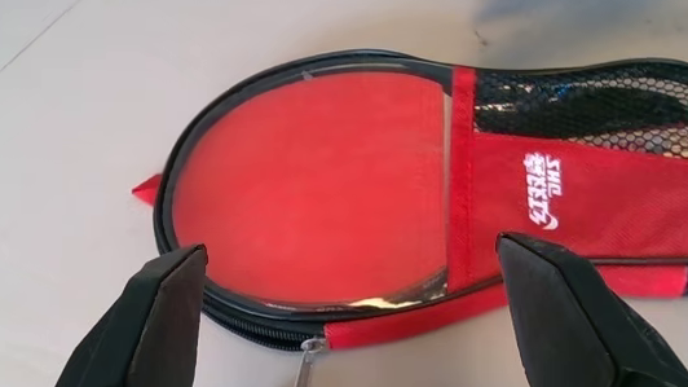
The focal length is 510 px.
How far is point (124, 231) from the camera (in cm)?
28.2
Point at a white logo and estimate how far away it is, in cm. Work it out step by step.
Position in the image: (543, 172)
Endpoints: (528, 192), (561, 190)
Span in the image = √((561 − 528)² + (192 − 190)²) = 33 px
Physical span ≈ 1.5 cm
Depth = focal length × physical span ÷ span in the image = 510 × 1.5 ÷ 33 = 23.2 cm
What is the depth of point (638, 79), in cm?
25.4
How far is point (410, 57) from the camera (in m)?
0.30
